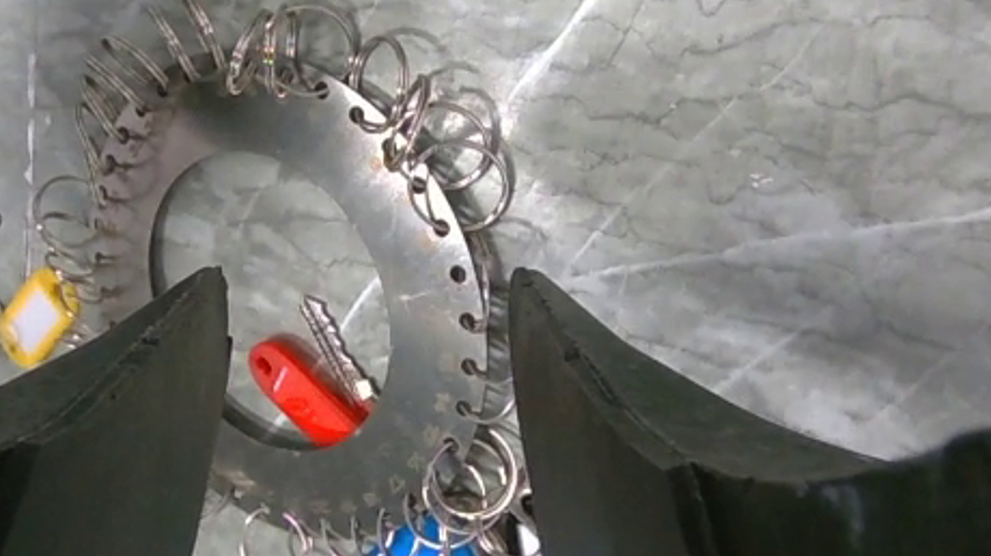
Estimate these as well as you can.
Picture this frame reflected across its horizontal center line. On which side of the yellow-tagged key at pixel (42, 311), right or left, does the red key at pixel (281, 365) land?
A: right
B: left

A

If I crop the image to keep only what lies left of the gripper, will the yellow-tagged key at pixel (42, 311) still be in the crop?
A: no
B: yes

B

